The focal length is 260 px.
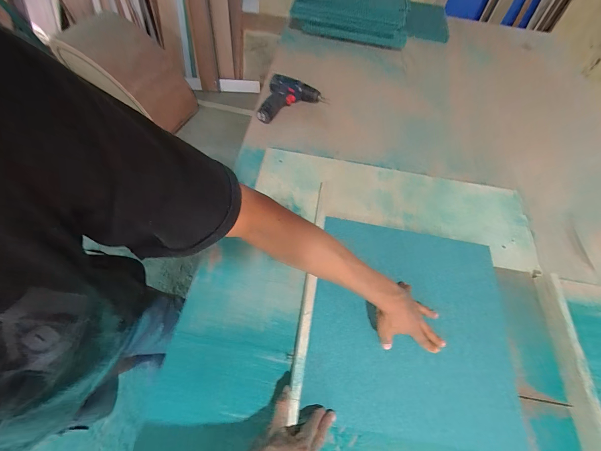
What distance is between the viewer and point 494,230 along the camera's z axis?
0.640 metres

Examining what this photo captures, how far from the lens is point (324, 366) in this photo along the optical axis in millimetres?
473

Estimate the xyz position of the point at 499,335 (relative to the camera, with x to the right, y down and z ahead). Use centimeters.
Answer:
(40.3, 22.3, 51.9)

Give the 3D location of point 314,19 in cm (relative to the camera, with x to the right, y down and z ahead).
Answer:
(5.1, -74.3, 92.2)

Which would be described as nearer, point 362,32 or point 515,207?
point 515,207

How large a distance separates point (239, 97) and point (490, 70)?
1.595 metres

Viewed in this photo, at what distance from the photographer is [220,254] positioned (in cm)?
58.0

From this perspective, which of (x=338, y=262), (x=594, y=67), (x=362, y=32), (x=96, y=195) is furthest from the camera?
(x=594, y=67)

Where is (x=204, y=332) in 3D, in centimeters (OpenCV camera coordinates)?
(-18.8, 20.9, 50.2)

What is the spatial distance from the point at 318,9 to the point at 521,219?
0.920m

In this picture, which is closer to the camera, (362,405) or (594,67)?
(362,405)

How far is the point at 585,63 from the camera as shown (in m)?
1.587

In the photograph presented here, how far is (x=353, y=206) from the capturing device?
650 millimetres

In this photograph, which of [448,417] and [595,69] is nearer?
[448,417]

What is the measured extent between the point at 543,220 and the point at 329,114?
0.679 metres

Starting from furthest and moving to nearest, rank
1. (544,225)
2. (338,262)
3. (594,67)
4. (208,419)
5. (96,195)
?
(594,67), (544,225), (208,419), (338,262), (96,195)

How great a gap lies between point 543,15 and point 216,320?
7.353 ft

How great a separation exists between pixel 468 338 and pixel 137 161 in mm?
622

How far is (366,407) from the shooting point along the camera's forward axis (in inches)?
17.68

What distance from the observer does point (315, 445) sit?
1.249 ft

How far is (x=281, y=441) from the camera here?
1.193 ft

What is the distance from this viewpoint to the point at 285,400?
41.0cm

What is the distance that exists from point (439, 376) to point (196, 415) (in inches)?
17.40
